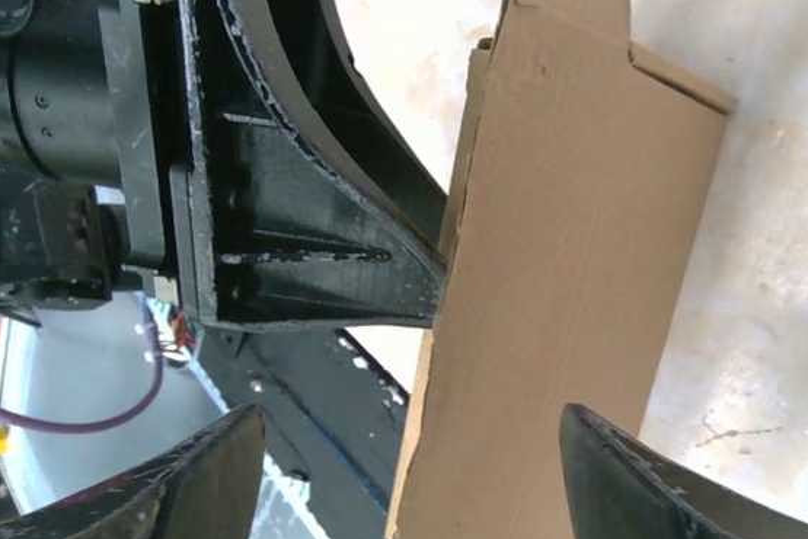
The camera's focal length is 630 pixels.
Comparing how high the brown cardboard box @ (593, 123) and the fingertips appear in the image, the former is higher.
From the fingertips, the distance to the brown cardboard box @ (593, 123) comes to 8.7 cm.
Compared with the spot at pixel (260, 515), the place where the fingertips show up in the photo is higher.
